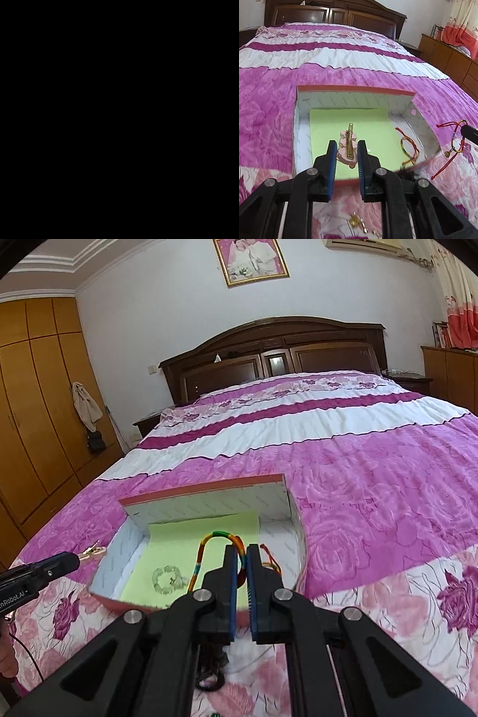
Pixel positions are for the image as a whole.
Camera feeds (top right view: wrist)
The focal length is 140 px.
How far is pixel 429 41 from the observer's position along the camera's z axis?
71.71 inches

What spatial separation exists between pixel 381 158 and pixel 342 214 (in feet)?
0.419

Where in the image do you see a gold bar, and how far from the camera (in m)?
(348, 145), 0.127 m

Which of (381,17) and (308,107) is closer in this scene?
(308,107)

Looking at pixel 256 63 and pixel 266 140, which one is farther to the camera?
pixel 256 63

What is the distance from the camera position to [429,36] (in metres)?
1.954

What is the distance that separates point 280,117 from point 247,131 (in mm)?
79

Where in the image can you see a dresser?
(472, 73)

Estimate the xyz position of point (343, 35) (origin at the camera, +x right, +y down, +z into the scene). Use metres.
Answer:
(-0.123, -0.759, 1.087)

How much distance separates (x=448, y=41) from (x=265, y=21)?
8.782ft

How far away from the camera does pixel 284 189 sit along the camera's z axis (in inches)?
2.47

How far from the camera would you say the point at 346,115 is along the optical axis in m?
0.307

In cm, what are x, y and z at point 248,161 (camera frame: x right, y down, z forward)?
(-18.9, 7.7, 17.7)

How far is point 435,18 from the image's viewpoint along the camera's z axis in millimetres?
1734

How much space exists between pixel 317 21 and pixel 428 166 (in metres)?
1.838

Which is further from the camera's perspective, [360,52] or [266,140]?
[360,52]

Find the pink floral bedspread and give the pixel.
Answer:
(247, 107)

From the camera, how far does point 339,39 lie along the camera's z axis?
3.099ft

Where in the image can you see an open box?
(355,99)

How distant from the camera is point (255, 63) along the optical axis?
1.430 feet

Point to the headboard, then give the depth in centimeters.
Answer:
(335, 10), 135.9 centimeters

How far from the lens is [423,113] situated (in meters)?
0.402
